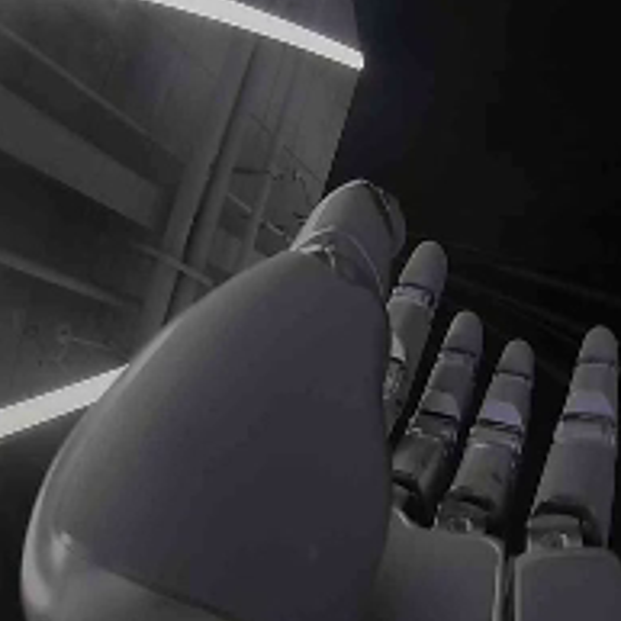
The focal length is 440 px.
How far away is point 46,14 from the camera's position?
179.0 centimetres

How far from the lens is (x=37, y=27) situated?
5.827ft

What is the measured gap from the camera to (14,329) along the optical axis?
2.126 m

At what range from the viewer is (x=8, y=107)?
5.786 ft
